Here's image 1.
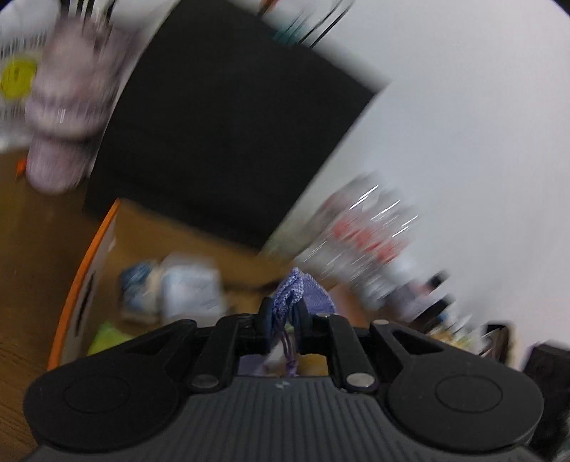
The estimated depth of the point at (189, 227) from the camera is thirty-three centimetres.
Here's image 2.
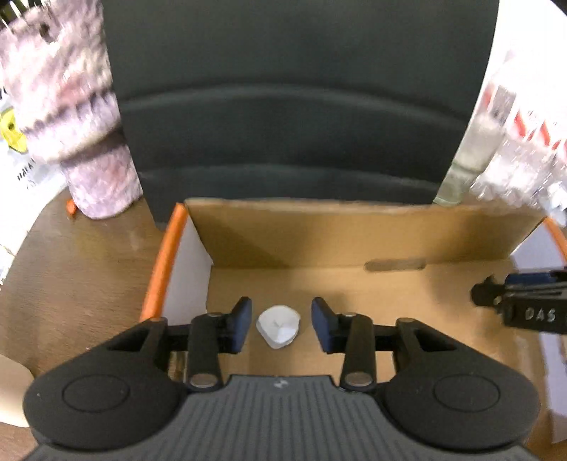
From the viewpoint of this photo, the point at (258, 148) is eighteen centimetres away.
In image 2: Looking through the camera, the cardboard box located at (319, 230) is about eighteen centimetres away.
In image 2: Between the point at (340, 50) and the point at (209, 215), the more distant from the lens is the point at (209, 215).
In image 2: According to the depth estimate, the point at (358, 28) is eleven centimetres from the camera.
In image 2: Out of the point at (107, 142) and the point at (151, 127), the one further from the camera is the point at (107, 142).
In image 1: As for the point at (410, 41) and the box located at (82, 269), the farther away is the point at (410, 41).
